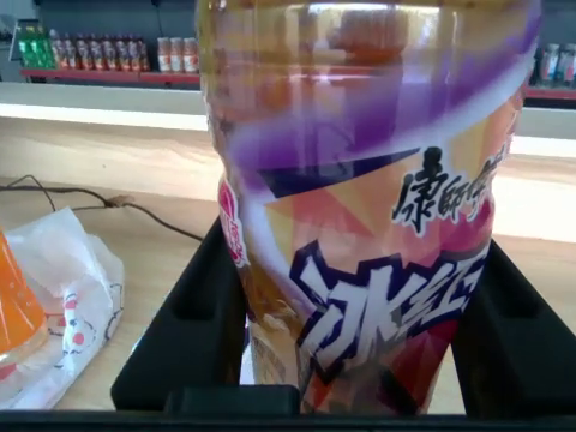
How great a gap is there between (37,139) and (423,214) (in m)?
0.80

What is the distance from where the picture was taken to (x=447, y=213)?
0.07 meters

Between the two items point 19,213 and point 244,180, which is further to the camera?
point 19,213

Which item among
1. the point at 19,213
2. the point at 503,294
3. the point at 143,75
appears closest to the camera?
the point at 503,294

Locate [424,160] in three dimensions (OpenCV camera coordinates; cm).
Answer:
(2.1, -0.8, 5.9)

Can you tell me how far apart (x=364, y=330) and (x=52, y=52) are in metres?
2.32

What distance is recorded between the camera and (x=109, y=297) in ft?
1.34

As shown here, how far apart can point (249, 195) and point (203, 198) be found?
1.982 ft

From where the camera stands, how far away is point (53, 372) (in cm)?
33.0

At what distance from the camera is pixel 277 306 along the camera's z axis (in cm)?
8.1

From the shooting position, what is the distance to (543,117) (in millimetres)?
458

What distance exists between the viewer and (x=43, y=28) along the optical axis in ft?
6.39

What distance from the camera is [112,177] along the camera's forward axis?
2.298 ft

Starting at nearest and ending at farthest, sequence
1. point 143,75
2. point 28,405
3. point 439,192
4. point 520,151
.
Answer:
point 439,192 < point 28,405 < point 520,151 < point 143,75

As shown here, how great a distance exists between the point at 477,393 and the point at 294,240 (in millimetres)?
52

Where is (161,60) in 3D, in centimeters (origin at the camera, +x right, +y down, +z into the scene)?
(-60.8, -75.4, 195.7)

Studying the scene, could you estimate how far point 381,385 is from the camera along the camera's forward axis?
0.09 metres

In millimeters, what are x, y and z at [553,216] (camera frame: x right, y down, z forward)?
(345, 1, 488)

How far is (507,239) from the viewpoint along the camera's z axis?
510 millimetres

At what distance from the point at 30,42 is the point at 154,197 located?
5.770ft

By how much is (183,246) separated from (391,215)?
0.50m

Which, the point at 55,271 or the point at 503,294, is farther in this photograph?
the point at 55,271

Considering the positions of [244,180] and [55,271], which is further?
[55,271]
